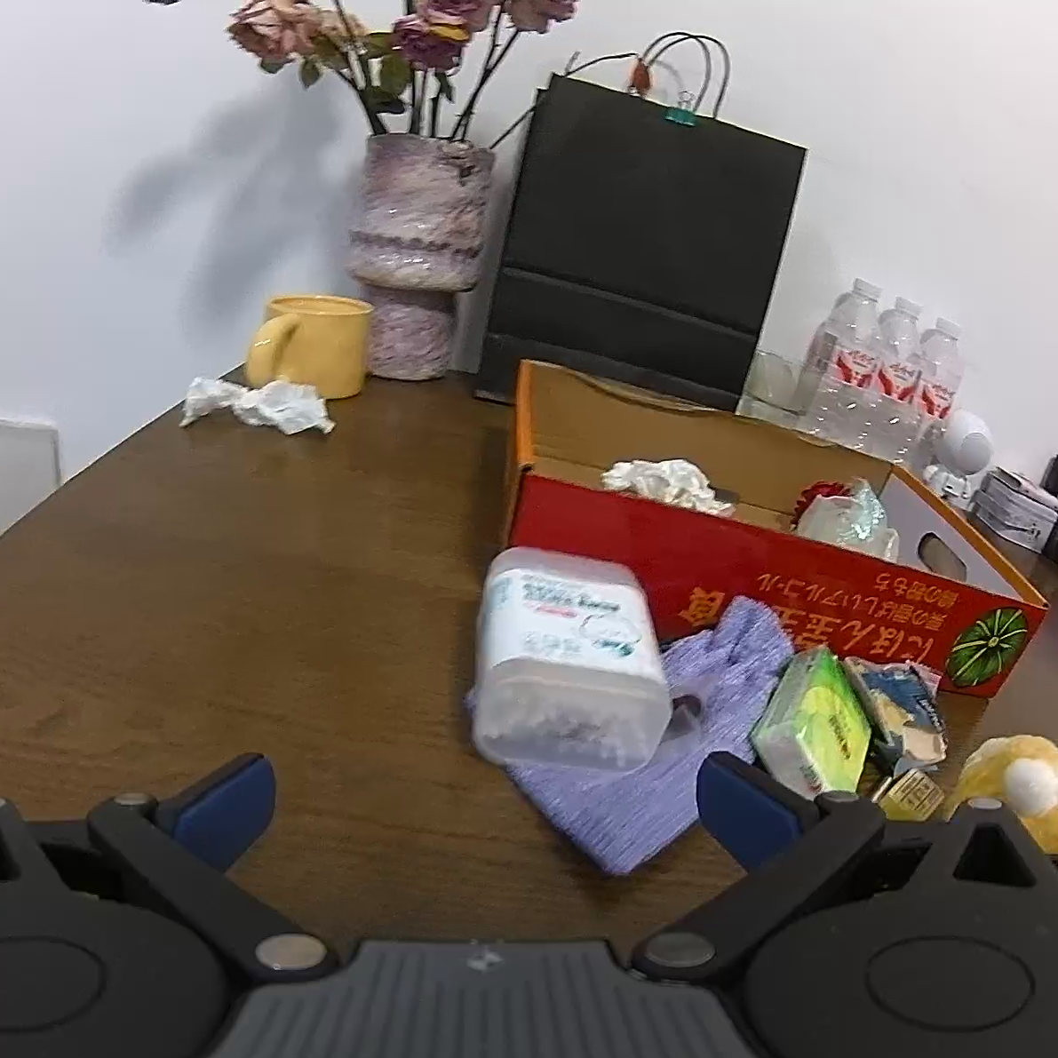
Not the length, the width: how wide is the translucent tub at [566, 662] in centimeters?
~6.4 centimetres
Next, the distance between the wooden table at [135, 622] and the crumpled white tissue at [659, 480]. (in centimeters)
~33.2 centimetres
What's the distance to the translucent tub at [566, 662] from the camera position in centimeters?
~21.2 centimetres
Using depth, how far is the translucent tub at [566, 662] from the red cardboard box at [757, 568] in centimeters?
~13.1 centimetres
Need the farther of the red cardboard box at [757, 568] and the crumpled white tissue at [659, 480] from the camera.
The crumpled white tissue
